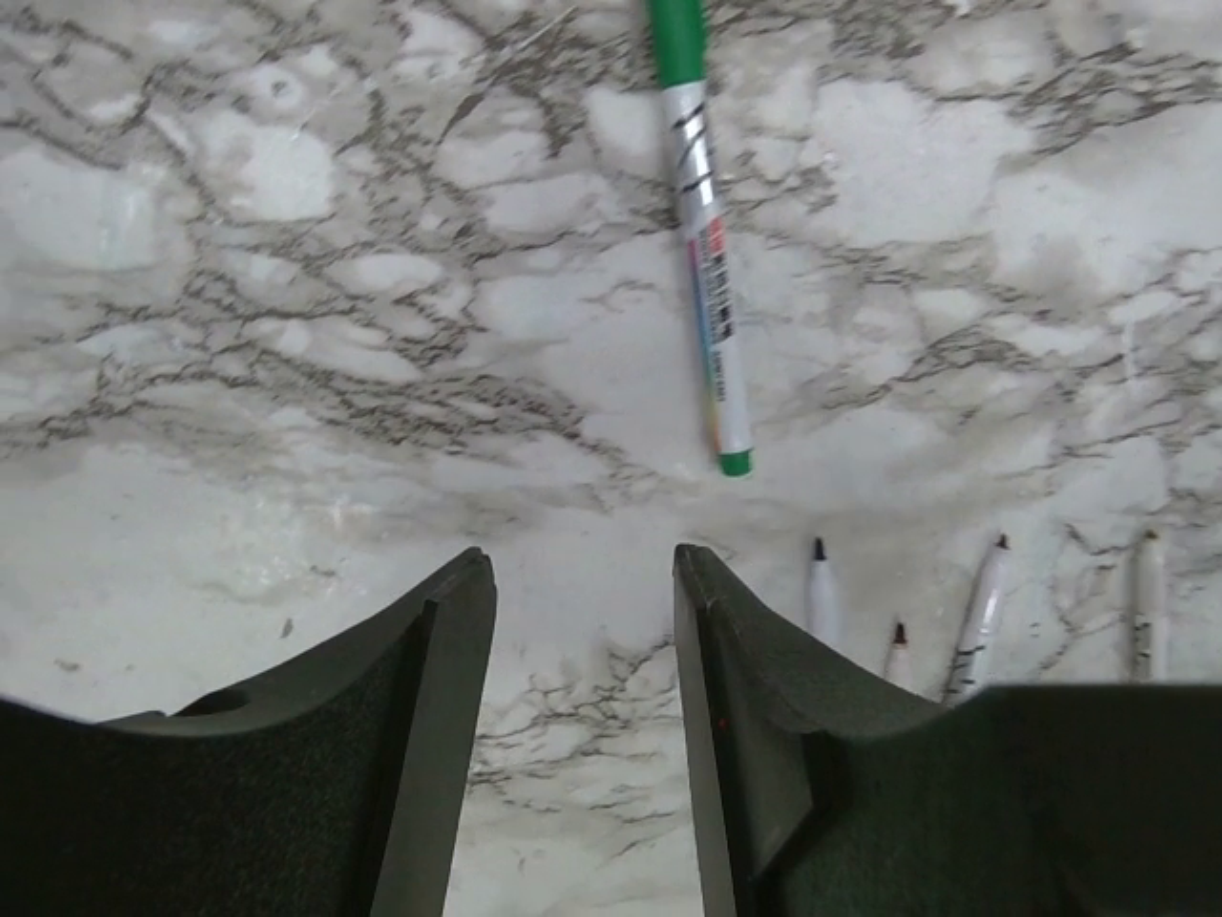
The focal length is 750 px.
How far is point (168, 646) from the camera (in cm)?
19.9
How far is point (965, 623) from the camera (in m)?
0.251
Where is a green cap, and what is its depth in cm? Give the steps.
Position in the image: (673, 42)
Edge pixels: (653, 44), (705, 38)
Size in pixels = √((705 - 653)² + (44 - 38)²) = 52 px
True size ≈ 1.2 cm
Distance = focal length × true size / size in pixels = 750 × 1.2 / 52 = 17.3 cm
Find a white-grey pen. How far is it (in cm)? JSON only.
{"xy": [969, 667], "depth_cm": 25.6}
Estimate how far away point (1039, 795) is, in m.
0.031
